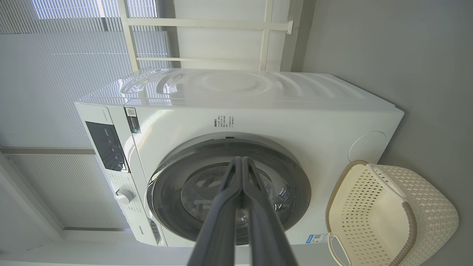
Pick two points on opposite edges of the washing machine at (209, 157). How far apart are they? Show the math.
Real size ≈ 75.0 cm
Edges: (98, 157), (379, 157)
Size in pixels = 379 - 98 = 281 px
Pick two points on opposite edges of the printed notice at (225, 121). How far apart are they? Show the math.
Real size ≈ 4.7 cm
Edges: (213, 121), (234, 121)
Size in pixels = 234 - 213 = 21 px
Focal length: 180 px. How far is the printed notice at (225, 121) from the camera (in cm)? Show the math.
Distance from the camera = focal length × real size / size in pixels = 180 × 4.7 / 21 = 40.3 cm
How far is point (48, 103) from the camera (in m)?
1.24
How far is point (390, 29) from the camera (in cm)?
47.6
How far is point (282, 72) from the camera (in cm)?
70.7
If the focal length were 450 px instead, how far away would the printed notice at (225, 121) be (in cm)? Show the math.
Distance from the camera = focal length × real size / size in pixels = 450 × 4.7 / 21 = 100.7 cm
